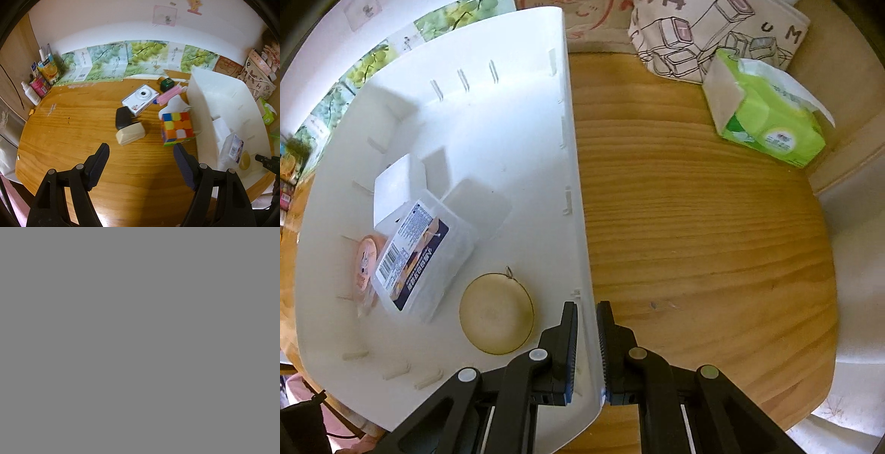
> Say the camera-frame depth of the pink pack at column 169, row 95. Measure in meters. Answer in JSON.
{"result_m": 0.275}
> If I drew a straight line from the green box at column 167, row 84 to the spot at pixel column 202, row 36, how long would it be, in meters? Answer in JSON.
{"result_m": 0.239}
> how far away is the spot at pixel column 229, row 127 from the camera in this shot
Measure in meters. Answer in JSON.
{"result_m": 0.244}
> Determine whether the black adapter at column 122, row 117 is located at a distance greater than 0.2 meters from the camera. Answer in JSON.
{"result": true}
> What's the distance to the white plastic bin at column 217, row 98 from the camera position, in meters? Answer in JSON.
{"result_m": 0.299}
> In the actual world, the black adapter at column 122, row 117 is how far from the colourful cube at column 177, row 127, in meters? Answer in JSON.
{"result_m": 0.123}
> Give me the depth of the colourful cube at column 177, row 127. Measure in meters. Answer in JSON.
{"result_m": 0.192}
